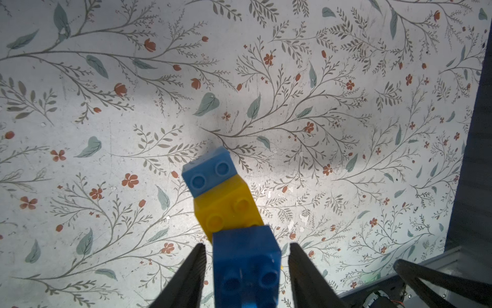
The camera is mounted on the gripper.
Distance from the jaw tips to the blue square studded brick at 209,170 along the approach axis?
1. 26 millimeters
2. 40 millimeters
1. 26 millimeters

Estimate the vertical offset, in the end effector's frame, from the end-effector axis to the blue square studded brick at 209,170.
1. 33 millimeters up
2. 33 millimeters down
1. 33 millimeters up

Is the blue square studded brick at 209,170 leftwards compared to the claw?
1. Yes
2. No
1. Yes

